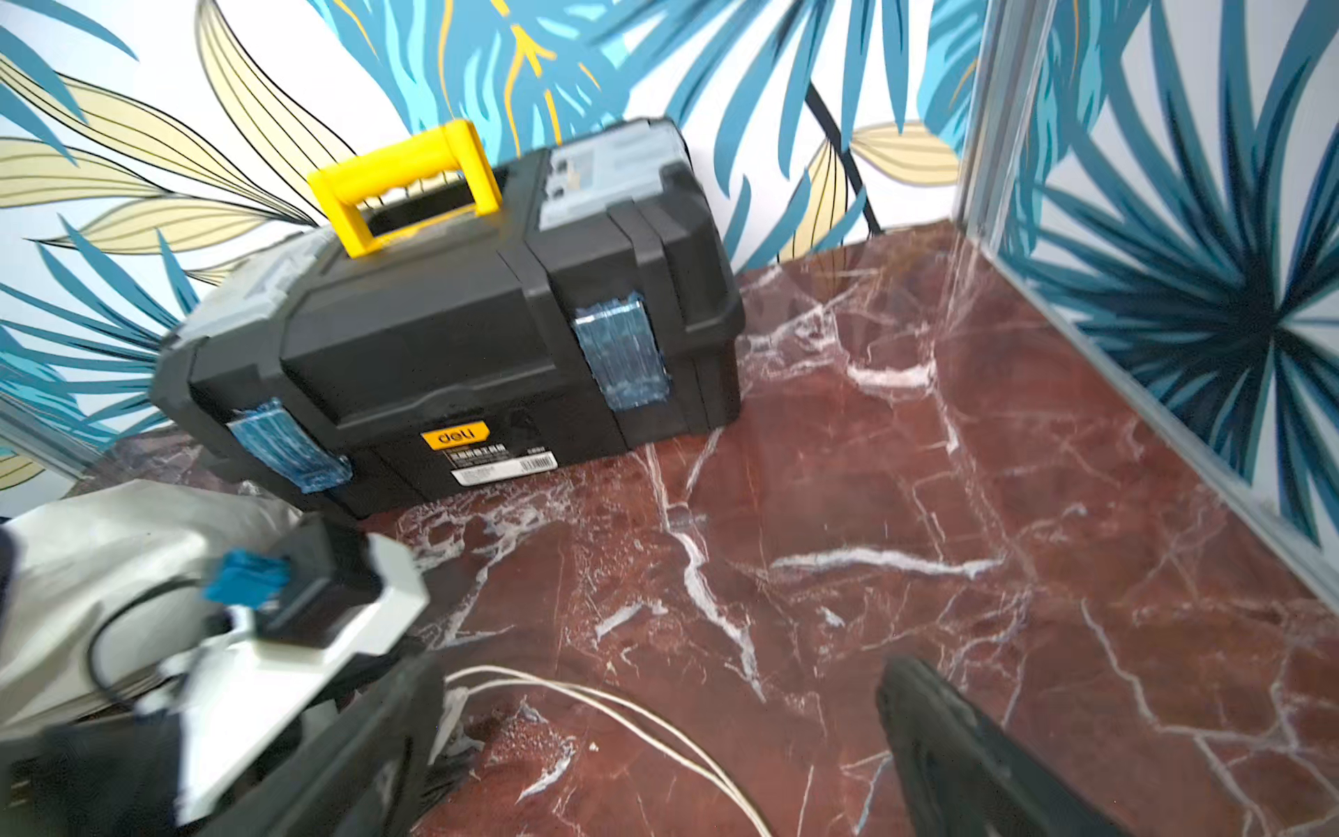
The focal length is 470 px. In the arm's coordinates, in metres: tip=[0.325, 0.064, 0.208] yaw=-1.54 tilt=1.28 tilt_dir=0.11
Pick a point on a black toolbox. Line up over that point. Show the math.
Black toolbox: pixel (379, 381)
Spot straight below the gripper: (765, 828)
Gap right in the picture ≈ -0.215 m
Gap up in the picture ≈ 0.210 m
Picture right, in the arm's axes = (cos(yaw), sin(yaw)) = (cos(-1.54), sin(-1.54)) = (0.031, -1.000)
Picture up, in the arm's axes = (-sin(yaw), cos(yaw)) = (1.000, 0.031)
Move = gap right × picture right + gap up × picture up = -0.215 × (0.031, -1.000) + 0.210 × (1.000, 0.031) = (0.203, 0.222) m
New position = tip + move = (0.325, 0.064) + (0.203, 0.222) = (0.528, 0.286) m
Distance to move = √(0.203² + 0.222²) = 0.301 m
Lined up to begin with (within 0.02 m)? 0.301 ≥ 0.02, so no
